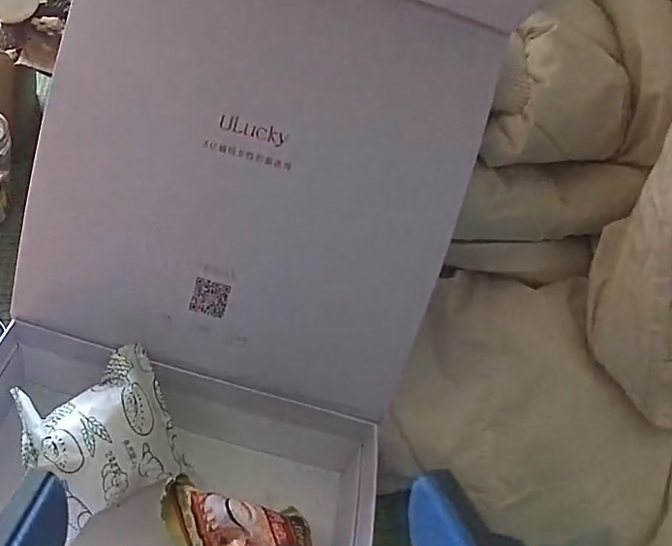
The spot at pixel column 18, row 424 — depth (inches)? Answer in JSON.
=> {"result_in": 12.3}
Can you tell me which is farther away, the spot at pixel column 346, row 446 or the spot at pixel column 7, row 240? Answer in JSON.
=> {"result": "spot at pixel column 7, row 240"}
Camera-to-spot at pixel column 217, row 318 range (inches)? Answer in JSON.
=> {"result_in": 12.3}
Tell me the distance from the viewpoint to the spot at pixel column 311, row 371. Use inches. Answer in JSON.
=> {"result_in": 12.7}
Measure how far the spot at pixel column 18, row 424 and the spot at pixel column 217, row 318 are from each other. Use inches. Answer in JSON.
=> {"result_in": 5.6}
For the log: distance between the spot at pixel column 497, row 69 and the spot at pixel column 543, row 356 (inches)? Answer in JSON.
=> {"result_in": 6.4}
